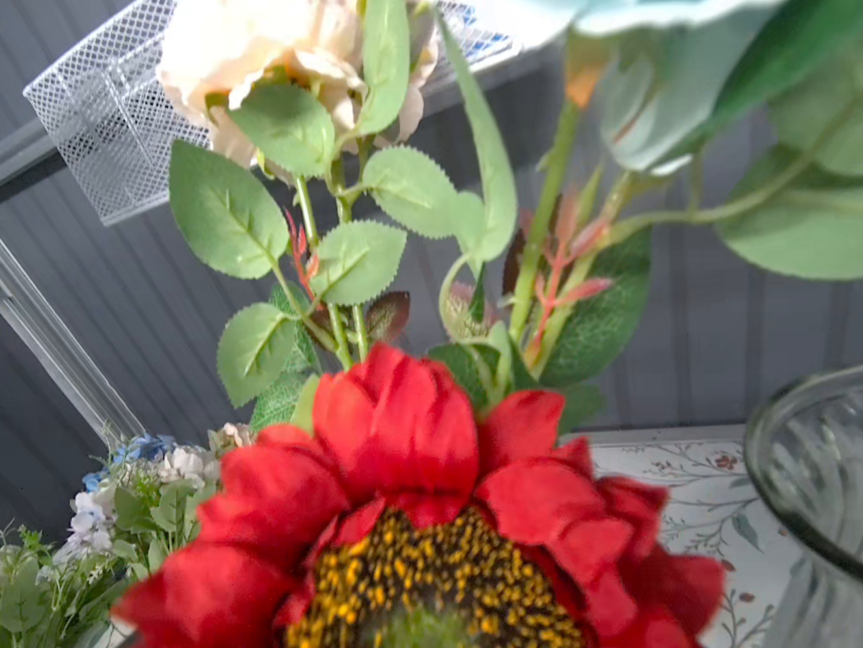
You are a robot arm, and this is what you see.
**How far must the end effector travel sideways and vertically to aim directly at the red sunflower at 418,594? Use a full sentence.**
The alignment correction needed for the red sunflower at 418,594 in the gripper's own frame is 0.2 cm to the right and 2.6 cm up.

